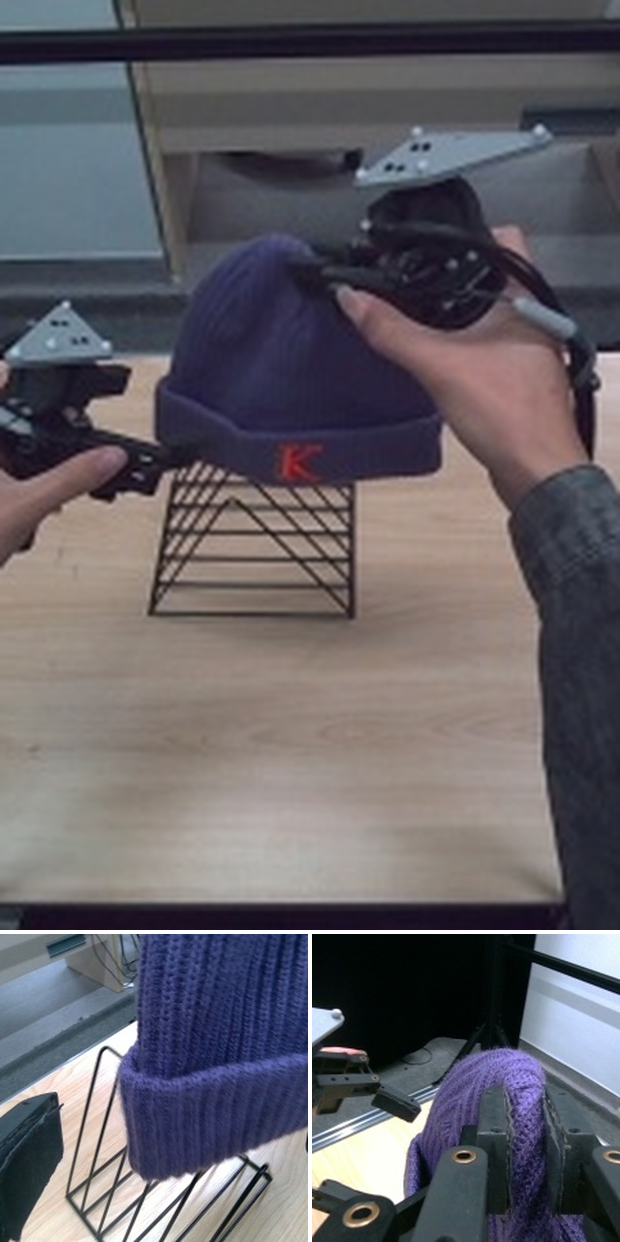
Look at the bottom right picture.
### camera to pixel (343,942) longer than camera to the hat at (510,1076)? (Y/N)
Y.

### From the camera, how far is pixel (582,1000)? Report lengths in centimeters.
141.8 cm.

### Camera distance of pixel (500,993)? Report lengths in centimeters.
143.0 cm.

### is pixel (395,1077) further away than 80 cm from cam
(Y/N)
Y.

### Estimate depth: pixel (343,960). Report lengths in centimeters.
126.4 cm.

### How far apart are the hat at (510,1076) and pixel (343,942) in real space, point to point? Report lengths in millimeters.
1343 mm.

